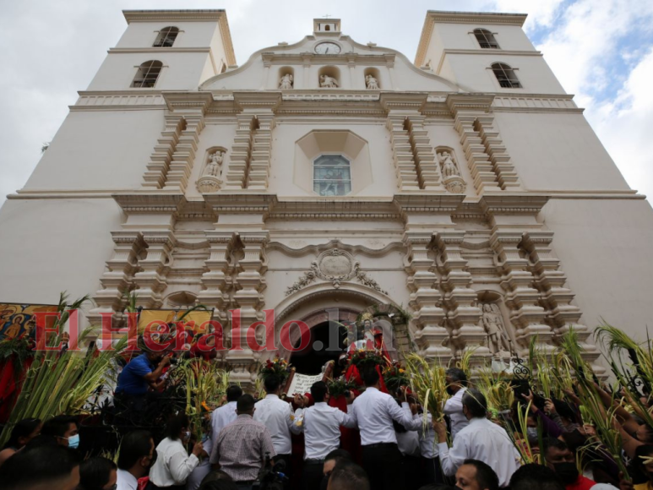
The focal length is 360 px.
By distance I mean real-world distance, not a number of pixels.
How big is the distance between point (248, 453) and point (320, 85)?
15.2m

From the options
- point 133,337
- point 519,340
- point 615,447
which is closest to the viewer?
point 615,447

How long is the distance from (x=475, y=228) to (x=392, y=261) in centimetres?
305

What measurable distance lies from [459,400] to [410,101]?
487 inches

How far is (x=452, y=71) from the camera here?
656 inches

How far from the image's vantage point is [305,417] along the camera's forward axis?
14.7ft

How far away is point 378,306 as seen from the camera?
973 cm

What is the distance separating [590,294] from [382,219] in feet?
21.0

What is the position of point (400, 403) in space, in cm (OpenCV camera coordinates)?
(106, 225, 513)

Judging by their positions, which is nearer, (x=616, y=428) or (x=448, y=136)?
(x=616, y=428)

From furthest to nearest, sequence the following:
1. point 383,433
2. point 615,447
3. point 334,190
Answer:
point 334,190 → point 383,433 → point 615,447

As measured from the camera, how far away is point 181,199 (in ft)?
36.2

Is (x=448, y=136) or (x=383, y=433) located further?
(x=448, y=136)

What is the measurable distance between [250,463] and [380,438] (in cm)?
148

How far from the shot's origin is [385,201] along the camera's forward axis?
37.3ft

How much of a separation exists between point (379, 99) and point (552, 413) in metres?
12.5

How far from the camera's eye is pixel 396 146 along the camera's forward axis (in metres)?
13.1

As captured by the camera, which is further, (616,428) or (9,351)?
(9,351)

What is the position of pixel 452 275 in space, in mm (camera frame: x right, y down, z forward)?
(3509, 860, 10070)

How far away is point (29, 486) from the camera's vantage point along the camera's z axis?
1.92 m

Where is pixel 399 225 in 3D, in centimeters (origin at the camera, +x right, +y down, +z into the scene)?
(229, -63, 1140)

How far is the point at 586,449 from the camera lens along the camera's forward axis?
354 cm

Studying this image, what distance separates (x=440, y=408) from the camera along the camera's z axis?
4.52 metres
